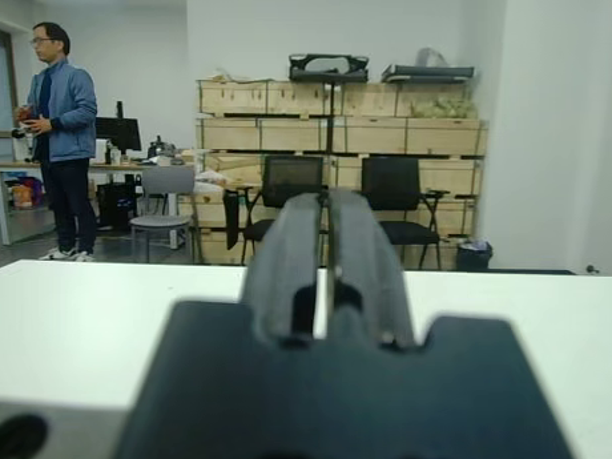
how about the person at pixel [59, 135], is it farther than 1 m from the camera
Reply YES or NO.
=> YES
is point [548, 200] further away than 1 m from cam
Reply YES or NO.
=> YES
Is the separation between point [355, 40] and the camera under 2 m? Reply YES or NO.
=> NO
Quick check: how far is the person at pixel [59, 135] from point [602, 379]?
=> Approx. 2.7 m
I'd like to know which is nearer the camera: point [17, 322] or point [602, 379].
=> Point [602, 379]
nearer the camera? point [309, 5] or point [498, 27]
=> Point [498, 27]
